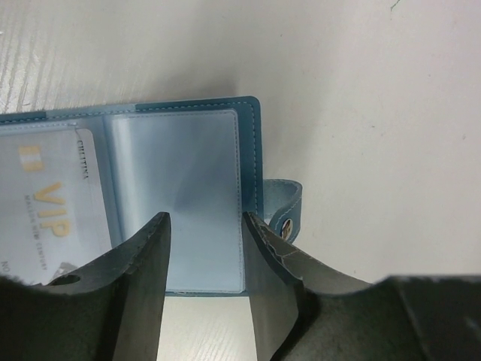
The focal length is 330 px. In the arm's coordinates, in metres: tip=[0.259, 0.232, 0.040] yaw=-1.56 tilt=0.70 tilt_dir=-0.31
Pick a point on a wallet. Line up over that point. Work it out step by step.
Wallet: at (45, 182)
Where the gripper would land: (201, 212)
Gap right in the picture ≈ -0.070 m
Gap up in the picture ≈ 0.018 m
Picture right, in the arm's axes = (cos(yaw), sin(yaw)) = (cos(-1.56), sin(-1.56)) = (0.011, -1.000)
Picture up, in the arm's axes = (-sin(yaw), cos(yaw)) = (1.000, 0.011)
Move = gap right × picture right + gap up × picture up = -0.070 × (0.011, -1.000) + 0.018 × (1.000, 0.011) = (0.017, 0.070) m
Goal = tip + move = (0.259, 0.232) + (0.017, 0.070) = (0.276, 0.302) m
Distance to move = √(0.017² + 0.070²) = 0.072 m
Lined up before the move (within 0.02 m)? 0.072 ≥ 0.02, so no
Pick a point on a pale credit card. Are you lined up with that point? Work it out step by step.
Pale credit card: at (28, 172)
Where the gripper would land: (201, 212)
Gap right in the picture ≈ -0.077 m
Gap up in the picture ≈ 0.022 m
Picture right, in the arm's axes = (cos(yaw), sin(yaw)) = (cos(-1.56), sin(-1.56)) = (0.011, -1.000)
Picture up, in the arm's axes = (-sin(yaw), cos(yaw)) = (1.000, 0.011)
Move = gap right × picture right + gap up × picture up = -0.077 × (0.011, -1.000) + 0.022 × (1.000, 0.011) = (0.021, 0.077) m
Goal = tip + move = (0.259, 0.232) + (0.021, 0.077) = (0.280, 0.309) m
Distance to move = √(0.021² + 0.077²) = 0.080 m
Lined up (within 0.02 m)? 0.080 ≥ 0.02, so no
